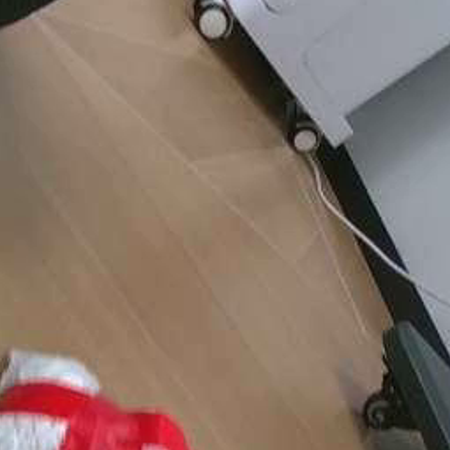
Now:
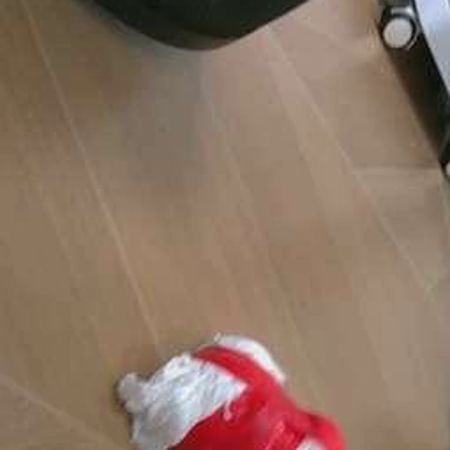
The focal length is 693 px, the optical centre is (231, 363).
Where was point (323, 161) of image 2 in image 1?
[151, 161]
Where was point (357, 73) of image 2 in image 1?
[178, 70]
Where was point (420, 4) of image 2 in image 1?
out of view
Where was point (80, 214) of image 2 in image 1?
out of view
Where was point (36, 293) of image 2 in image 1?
out of view
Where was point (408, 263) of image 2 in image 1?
[267, 241]
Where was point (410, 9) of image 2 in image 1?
out of view
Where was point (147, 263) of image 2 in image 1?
out of view
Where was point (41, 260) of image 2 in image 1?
out of view
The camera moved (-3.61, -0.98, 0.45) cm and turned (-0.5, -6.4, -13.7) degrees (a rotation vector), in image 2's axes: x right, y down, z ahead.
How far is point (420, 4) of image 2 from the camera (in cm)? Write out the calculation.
Match in image 1: out of view, so can't triangulate
Depth ≈ 96.4 cm
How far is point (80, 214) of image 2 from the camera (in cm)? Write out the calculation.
Match in image 1: out of view, so can't triangulate
Depth ≈ 26.0 cm
